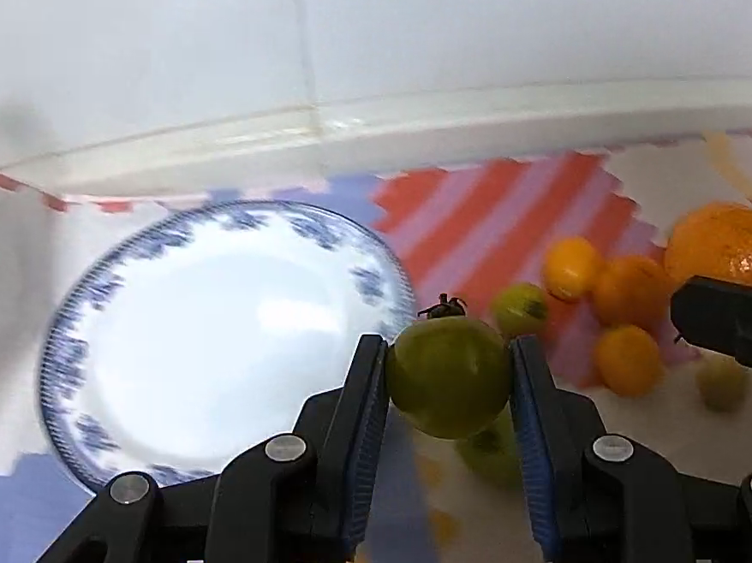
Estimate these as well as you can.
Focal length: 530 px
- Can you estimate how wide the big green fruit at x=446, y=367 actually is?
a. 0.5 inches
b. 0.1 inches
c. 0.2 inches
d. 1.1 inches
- d
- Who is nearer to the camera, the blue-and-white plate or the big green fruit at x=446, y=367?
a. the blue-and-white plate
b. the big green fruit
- b
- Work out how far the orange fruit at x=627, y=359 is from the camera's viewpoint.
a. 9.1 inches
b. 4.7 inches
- a
